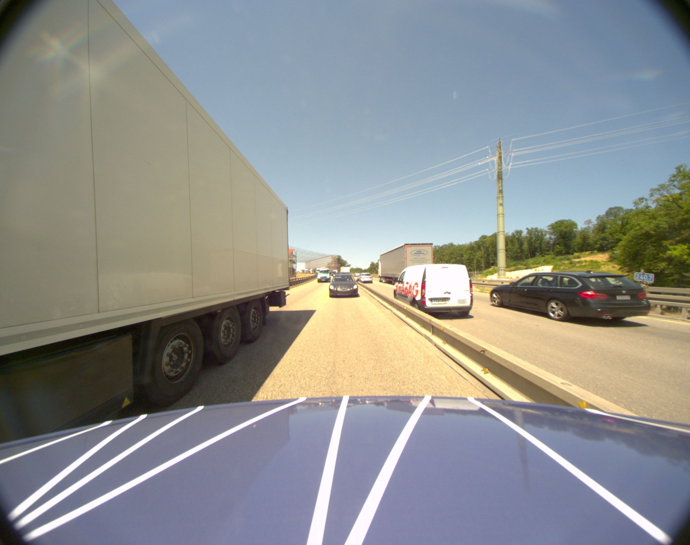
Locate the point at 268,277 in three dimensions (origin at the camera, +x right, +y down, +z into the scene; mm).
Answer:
(-2064, 58, 6400)

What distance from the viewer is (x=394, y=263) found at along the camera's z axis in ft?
87.7

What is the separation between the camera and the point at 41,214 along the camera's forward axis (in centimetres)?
163

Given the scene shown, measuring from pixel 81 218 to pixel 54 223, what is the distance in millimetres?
197

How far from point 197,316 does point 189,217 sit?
1.33 m

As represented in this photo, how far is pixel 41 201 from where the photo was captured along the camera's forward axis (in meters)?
1.62

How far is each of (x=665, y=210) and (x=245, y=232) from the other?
6811 centimetres

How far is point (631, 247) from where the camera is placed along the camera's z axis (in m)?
46.9

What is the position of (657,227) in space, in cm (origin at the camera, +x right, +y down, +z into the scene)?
(5288, -808, 4115)

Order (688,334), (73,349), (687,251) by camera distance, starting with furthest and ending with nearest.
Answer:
(687,251), (688,334), (73,349)

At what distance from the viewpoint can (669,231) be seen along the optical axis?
144ft

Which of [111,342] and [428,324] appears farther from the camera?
[428,324]

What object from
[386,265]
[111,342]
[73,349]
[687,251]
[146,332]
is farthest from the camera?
[687,251]

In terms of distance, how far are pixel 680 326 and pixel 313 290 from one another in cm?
1962

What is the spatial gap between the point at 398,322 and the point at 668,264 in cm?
7180

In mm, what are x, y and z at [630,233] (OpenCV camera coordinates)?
(60070, -8802, 51230)

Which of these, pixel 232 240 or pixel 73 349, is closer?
pixel 73 349

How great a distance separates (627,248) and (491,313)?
67808 mm

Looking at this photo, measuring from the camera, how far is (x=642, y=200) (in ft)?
145

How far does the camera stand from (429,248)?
2054 cm

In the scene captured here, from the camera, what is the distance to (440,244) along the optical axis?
20.4 meters

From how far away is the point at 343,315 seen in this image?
937cm

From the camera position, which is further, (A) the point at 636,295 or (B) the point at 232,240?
(A) the point at 636,295
